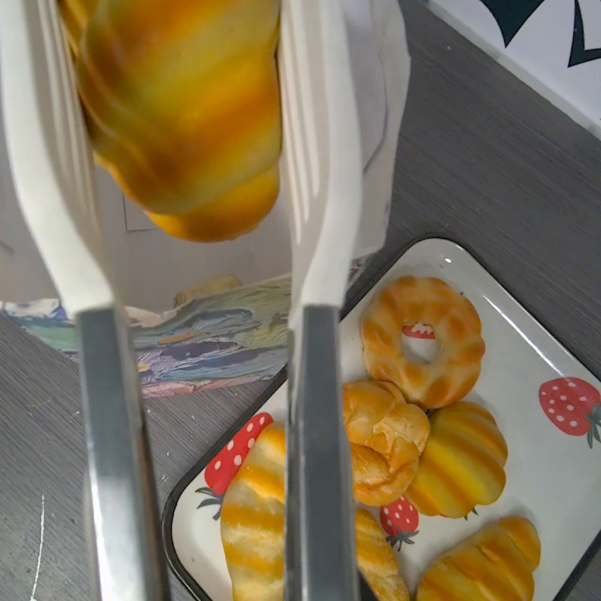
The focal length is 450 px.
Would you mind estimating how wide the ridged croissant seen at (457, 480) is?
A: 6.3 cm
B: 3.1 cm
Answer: A
